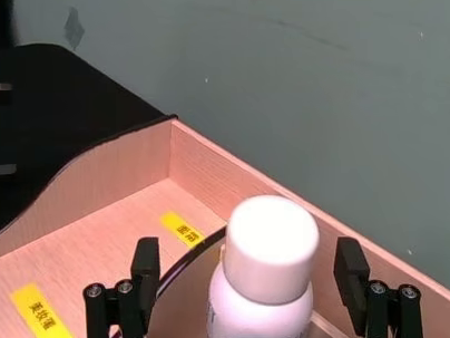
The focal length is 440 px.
The range from the camera to the cap at pixel (271, 233) is 163 millimeters.
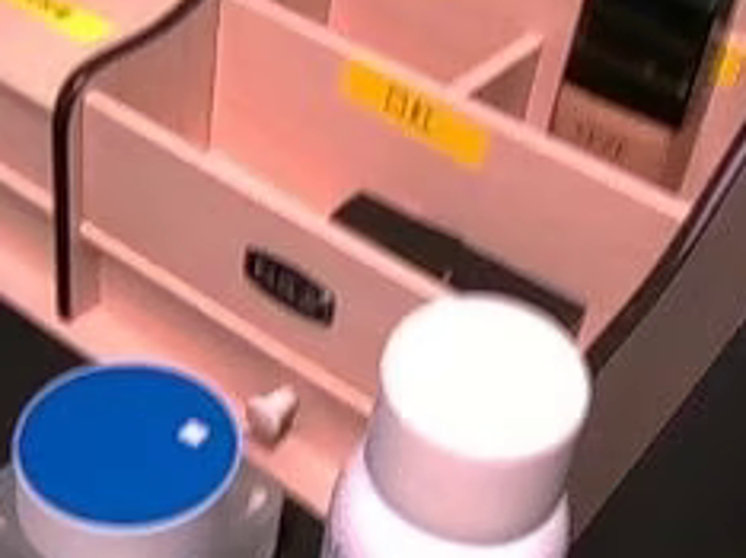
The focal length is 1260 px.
The range from the camera to the cap at pixel (482, 403) is 202 millimeters.
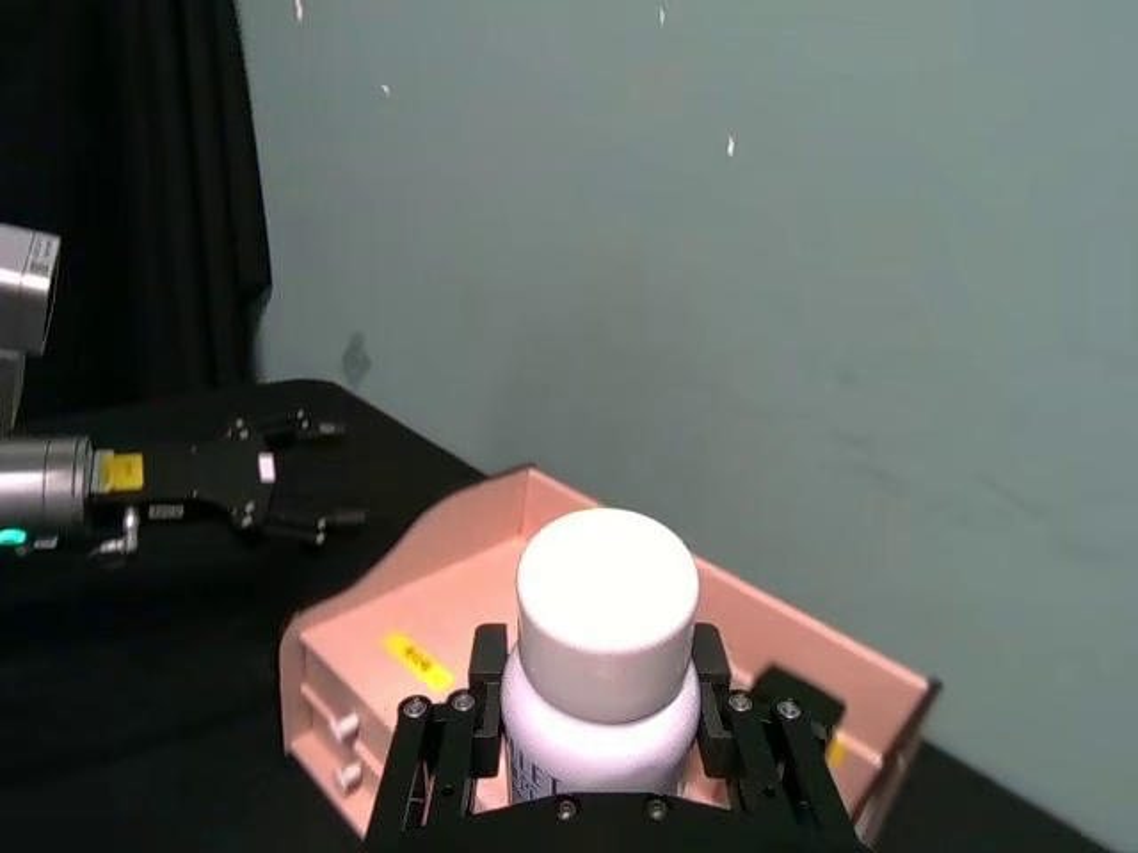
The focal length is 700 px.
The range from the camera to the cap at pixel (607, 578) is 129 millimeters.
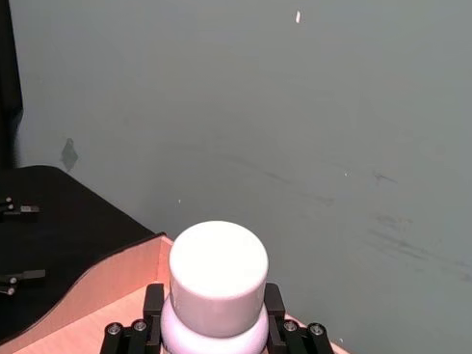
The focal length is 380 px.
The range from the camera to the cap at pixel (218, 258) is 129 millimeters.
